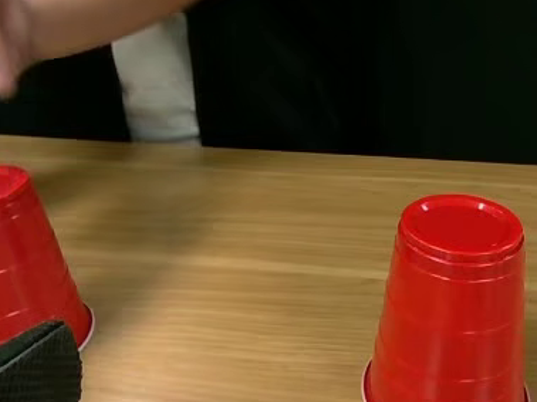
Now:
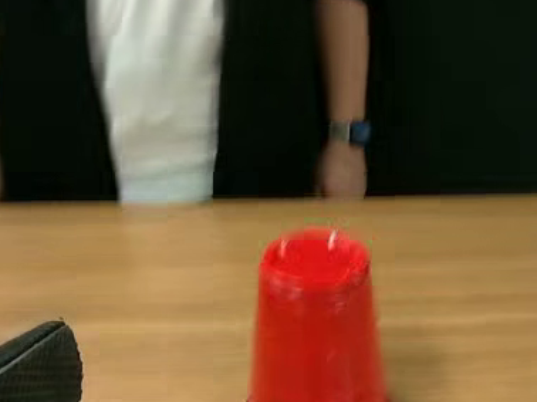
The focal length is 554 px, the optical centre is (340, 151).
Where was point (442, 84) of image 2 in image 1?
out of view
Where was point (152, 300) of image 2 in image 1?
[269, 261]
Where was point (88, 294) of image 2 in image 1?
[208, 249]
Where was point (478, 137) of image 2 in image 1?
out of view
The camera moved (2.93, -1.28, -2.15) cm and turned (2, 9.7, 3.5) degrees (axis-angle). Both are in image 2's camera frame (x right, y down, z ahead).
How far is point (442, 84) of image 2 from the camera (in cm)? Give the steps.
Match in image 1: out of view, so can't triangulate
Estimated depth: about 76.0 cm
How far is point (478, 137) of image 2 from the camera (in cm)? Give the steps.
Match in image 1: out of view, so can't triangulate
Estimated depth: about 79.2 cm
